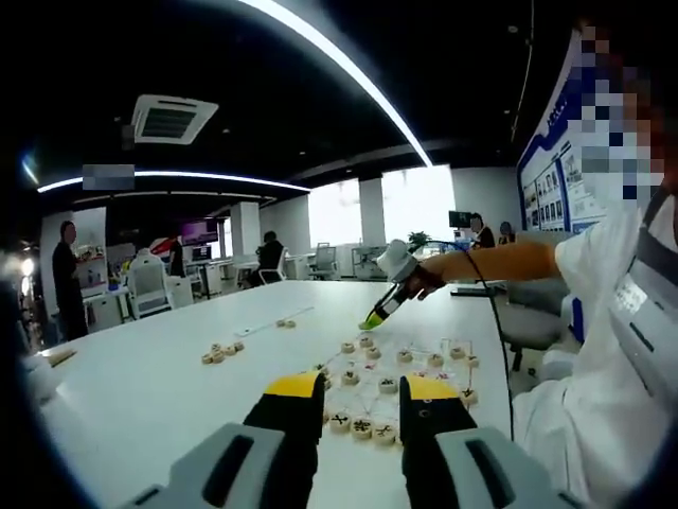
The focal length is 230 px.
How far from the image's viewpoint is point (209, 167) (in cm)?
335.9

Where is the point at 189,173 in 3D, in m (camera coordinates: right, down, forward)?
(-3.074, -1.881, 2.983)

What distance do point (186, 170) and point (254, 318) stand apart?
166.70 inches

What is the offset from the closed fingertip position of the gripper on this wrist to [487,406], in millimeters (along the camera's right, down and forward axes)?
(173, 119, 91)

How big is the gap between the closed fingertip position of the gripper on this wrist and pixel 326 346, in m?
0.35

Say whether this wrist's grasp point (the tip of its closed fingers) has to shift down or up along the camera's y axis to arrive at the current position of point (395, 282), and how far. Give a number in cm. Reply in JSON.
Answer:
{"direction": "up", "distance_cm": 3.5}

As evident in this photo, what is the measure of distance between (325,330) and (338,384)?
23.6cm

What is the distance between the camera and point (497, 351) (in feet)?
1.12

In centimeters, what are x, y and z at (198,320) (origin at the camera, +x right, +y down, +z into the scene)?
(-55.6, 16.2, 64.4)

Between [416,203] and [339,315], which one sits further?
[416,203]

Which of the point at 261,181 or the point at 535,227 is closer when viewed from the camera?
the point at 535,227

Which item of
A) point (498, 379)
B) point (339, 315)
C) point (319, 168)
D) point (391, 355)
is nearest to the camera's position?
point (498, 379)

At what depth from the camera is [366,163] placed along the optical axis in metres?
4.76

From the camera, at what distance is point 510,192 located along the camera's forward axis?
3.76 meters

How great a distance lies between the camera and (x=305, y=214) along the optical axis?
241.19 inches

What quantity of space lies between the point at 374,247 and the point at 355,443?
4895 mm

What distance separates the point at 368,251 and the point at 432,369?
474.2cm

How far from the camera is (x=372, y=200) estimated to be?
528.8 cm

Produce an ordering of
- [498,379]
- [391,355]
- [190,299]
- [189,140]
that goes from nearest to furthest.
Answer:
[498,379] → [391,355] → [189,140] → [190,299]

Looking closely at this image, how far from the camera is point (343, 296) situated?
0.89m

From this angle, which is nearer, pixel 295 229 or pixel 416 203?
pixel 416 203

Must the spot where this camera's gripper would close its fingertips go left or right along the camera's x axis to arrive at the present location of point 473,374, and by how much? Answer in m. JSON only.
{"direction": "right", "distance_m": 0.187}

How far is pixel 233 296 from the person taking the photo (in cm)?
102.3

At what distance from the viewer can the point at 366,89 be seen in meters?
1.72

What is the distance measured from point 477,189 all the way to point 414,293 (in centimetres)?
484.3

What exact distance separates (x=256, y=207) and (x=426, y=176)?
4982 millimetres

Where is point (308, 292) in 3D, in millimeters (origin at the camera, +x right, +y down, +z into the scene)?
(-211, 77, 1005)
